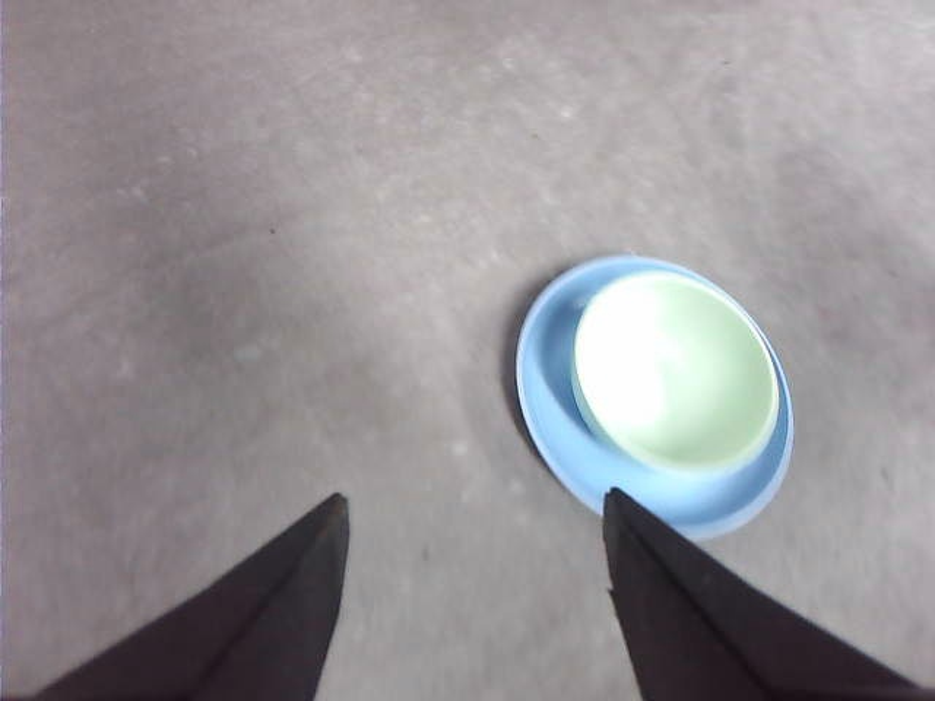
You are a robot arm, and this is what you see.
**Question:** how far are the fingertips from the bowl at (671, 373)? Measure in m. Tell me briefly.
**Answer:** 0.388 m.

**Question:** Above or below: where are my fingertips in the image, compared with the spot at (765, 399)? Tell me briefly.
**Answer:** The fingertips appear below the spot at (765, 399) in the image.

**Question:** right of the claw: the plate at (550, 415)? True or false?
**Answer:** True.

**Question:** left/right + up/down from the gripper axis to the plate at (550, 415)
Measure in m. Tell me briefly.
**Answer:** You'd move 0.047 m to the right and 0.126 m down.

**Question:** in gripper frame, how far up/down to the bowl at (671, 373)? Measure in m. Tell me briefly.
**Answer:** It's 0.114 m down in the gripper's frame.

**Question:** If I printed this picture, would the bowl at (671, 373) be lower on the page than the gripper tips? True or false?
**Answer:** False.

